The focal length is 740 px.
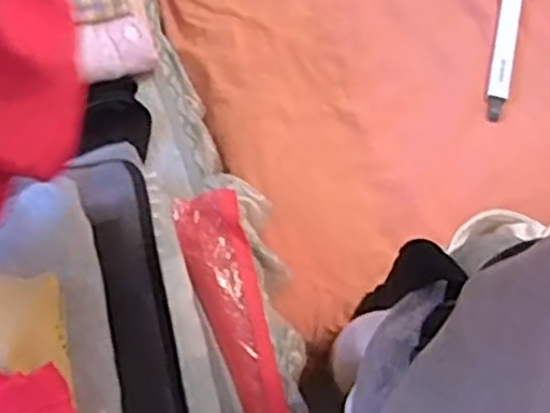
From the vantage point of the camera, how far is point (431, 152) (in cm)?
92.8

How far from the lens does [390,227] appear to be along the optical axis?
893 mm

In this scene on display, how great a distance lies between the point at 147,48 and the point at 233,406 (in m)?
0.35

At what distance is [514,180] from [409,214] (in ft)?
0.46

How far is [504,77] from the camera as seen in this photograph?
0.94 metres

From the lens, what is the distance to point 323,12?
98.8 cm

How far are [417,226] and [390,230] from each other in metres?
0.03

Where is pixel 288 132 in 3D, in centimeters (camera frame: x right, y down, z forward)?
(2.0, -9.6, 93.5)

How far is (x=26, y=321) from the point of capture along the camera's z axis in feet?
1.79

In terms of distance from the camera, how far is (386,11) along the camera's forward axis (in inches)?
38.63

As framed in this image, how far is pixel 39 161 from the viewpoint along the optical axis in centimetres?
51.4

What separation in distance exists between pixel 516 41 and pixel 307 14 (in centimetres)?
28.3

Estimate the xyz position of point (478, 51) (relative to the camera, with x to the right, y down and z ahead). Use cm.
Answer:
(27.0, -20.6, 94.5)

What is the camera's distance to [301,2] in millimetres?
993

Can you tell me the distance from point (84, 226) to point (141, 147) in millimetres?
169

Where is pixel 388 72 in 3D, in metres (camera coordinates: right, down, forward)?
(0.151, -0.178, 0.956)

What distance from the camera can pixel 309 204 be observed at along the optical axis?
0.90 metres
